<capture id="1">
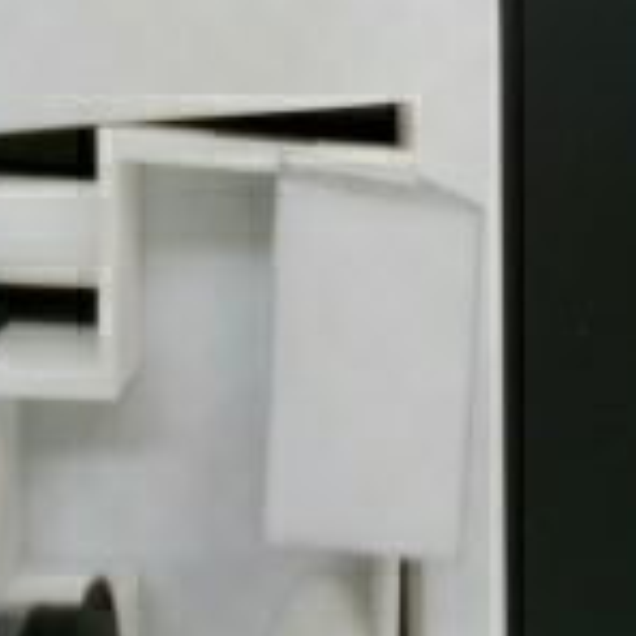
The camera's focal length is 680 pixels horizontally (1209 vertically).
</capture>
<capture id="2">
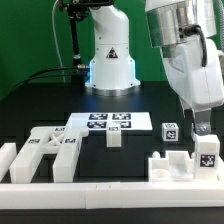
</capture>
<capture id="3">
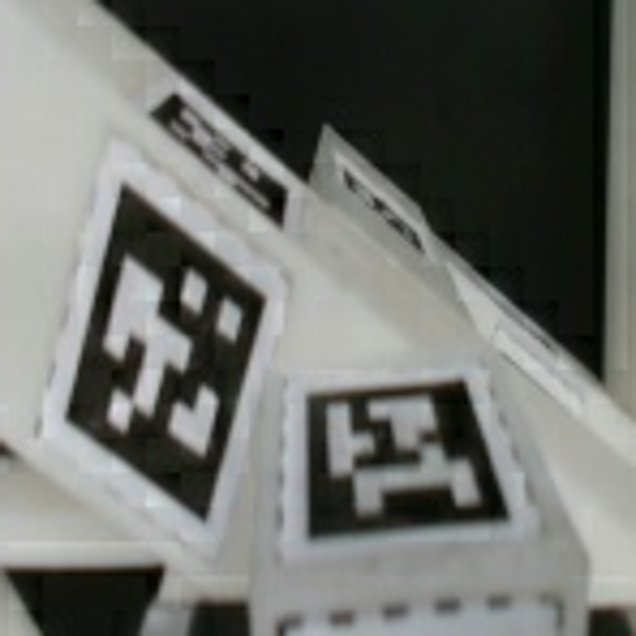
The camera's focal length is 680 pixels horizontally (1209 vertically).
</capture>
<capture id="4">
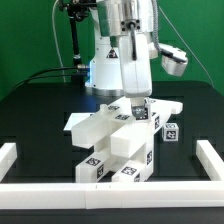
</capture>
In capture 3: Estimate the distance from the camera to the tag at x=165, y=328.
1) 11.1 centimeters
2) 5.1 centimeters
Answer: 1
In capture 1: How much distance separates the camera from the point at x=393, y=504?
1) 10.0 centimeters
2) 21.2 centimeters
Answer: 1
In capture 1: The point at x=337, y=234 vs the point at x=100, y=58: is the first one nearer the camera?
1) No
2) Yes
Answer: 2
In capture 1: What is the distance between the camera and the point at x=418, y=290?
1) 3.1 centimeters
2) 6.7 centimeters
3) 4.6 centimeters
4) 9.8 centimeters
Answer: 4
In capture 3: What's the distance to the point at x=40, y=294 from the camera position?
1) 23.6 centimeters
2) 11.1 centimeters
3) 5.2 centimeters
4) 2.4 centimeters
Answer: 2
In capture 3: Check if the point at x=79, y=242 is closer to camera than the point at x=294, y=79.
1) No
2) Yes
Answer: 2
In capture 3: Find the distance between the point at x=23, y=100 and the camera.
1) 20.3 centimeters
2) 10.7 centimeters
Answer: 2
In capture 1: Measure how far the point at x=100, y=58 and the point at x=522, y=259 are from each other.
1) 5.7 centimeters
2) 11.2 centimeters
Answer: 2
